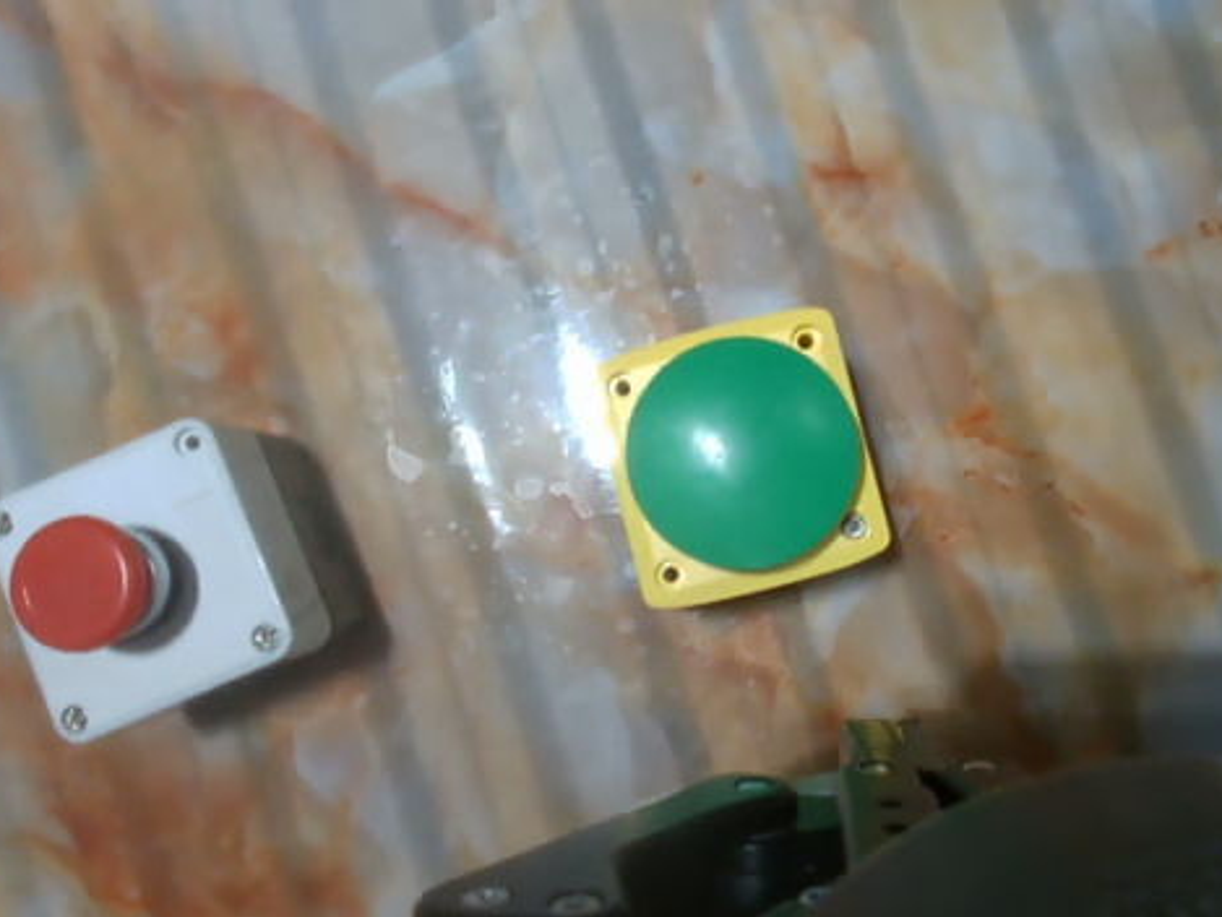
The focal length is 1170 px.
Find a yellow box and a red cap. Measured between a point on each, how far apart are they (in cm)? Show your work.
Yellow box: pixel (699, 584), depth ≈ 32.2 cm
Red cap: pixel (84, 584), depth ≈ 29.9 cm
Gap across the image ≈ 15.6 cm
Depth gap = 32.2 - 29.9 = 2.3 cm
Distance = √(gap across the image² + depth gap²) = √(15.6² + 2.3²) = 15.8 cm
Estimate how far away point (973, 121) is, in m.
0.389
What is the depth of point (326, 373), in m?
0.397
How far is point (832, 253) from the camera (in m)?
0.390
